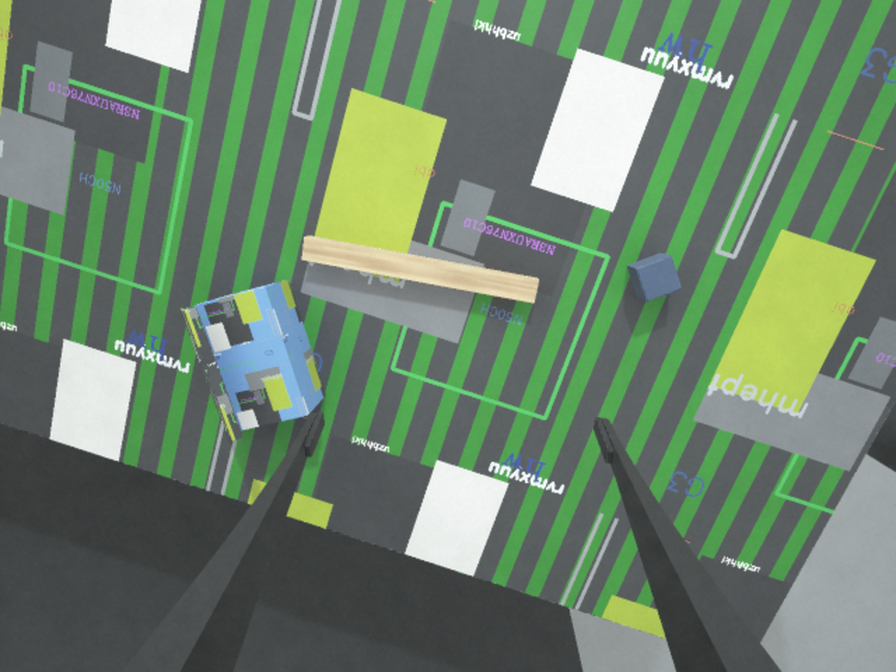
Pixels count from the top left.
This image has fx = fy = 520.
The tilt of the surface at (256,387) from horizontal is 0 deg.
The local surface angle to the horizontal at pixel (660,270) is 0 deg.
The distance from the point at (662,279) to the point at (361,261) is 20 centimeters.
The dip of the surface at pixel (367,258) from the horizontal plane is 0 deg.
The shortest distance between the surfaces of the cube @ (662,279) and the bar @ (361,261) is 6 centimeters.
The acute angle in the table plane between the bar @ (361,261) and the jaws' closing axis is 10 deg.
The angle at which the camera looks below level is 77 deg.
